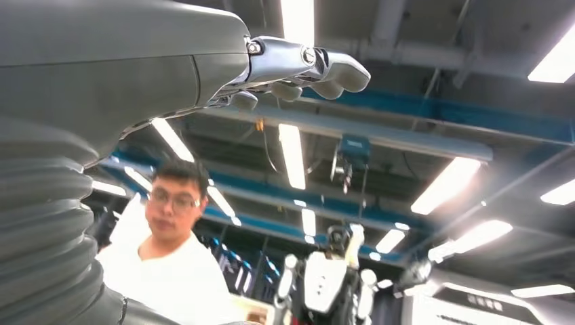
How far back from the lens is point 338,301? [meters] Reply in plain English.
The range from the camera to point 338,301 is 1.989 meters.

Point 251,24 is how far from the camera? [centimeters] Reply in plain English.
The range from the camera to point 251,24 is 242.9 centimeters.

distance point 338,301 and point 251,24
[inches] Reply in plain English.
Between point 338,301 and point 251,24, the distance is 87.9 inches.

